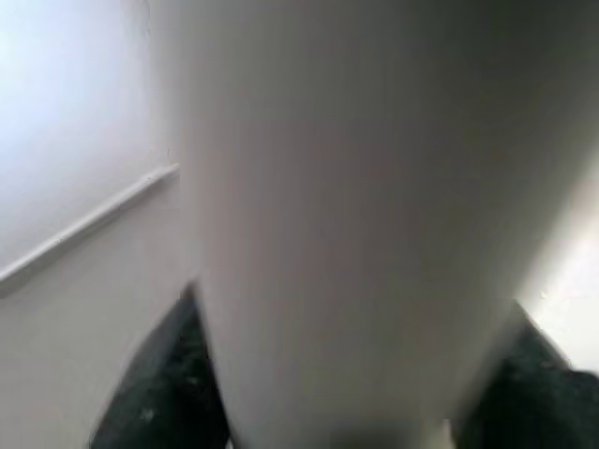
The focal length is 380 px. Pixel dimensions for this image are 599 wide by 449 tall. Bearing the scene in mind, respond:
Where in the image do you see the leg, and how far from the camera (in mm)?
(347, 215), 70 mm

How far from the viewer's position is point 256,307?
0.073 meters

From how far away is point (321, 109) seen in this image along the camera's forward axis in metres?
0.074

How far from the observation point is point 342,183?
0.070 m

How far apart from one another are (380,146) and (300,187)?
1.7cm

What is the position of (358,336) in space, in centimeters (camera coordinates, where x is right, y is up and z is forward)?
(1.1, -2.1, 6.9)

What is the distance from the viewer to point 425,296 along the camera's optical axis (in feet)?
0.237

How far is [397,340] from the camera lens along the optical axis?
7.0 cm

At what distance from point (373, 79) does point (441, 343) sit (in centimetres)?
5.2

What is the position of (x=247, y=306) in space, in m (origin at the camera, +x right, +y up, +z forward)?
(-0.010, -0.016, 0.074)

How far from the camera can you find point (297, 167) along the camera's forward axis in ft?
0.242

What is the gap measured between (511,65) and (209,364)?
0.290 feet

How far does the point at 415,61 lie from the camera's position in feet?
0.231

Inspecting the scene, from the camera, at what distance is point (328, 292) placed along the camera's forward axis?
0.069 m

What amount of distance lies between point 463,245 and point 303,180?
35mm
